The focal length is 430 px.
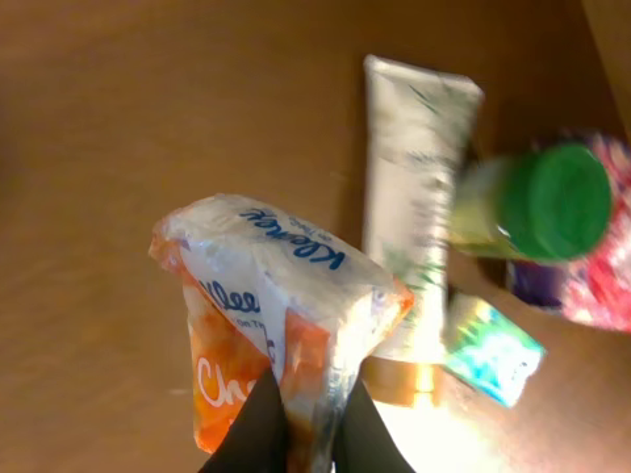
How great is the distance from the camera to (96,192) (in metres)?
0.226

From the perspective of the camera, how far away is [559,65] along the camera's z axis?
35.9 centimetres

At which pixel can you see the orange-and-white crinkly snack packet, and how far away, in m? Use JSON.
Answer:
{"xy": [270, 309], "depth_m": 0.082}

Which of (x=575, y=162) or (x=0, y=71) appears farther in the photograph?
(x=575, y=162)

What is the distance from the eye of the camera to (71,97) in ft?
0.725

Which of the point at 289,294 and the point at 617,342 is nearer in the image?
the point at 289,294

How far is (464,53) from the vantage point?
0.320 m

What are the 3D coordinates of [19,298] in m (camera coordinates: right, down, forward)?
(-0.152, 0.032, 0.213)

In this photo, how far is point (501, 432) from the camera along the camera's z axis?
0.337m

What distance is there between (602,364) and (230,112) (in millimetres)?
382

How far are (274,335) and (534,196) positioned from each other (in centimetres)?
20.2

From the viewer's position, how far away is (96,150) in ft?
0.741

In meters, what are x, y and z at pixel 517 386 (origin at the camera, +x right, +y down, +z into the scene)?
(0.143, 0.107, 0.304)

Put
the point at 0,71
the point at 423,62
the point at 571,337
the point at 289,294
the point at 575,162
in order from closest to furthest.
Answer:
1. the point at 289,294
2. the point at 0,71
3. the point at 575,162
4. the point at 423,62
5. the point at 571,337

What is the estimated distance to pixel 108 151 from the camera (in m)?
0.228

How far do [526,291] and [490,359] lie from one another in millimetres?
61

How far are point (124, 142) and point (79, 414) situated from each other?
0.149 m

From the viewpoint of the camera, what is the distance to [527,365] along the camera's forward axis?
0.306 meters
